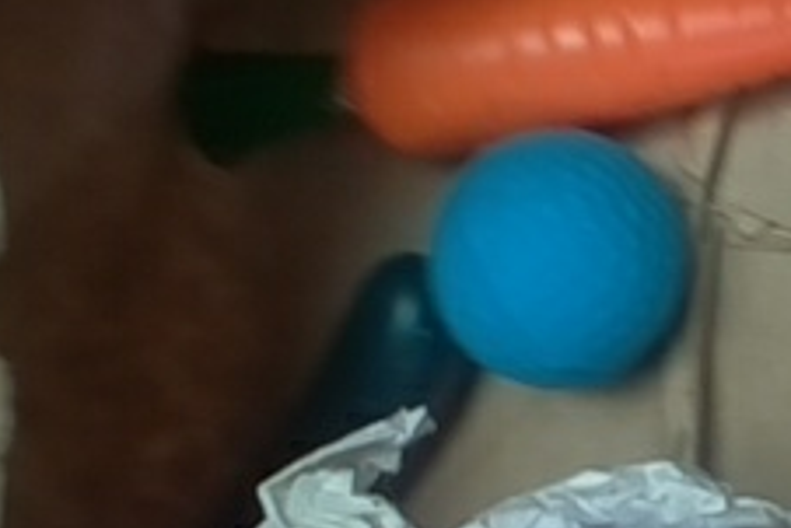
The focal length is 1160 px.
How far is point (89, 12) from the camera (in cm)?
17.6
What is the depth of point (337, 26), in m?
0.210
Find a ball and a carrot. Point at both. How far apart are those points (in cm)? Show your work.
Ball: at (561, 260), depth ≈ 16.5 cm
Carrot: at (642, 54), depth ≈ 17.6 cm
Difference in the image plane ≈ 3.3 cm
Depth difference = 17.6 − 16.5 = 1.1 cm
Total distance = √(difference in the image plane² + depth difference²) = √(3.3² + 1.1²) = 3.5 cm
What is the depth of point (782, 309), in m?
0.194
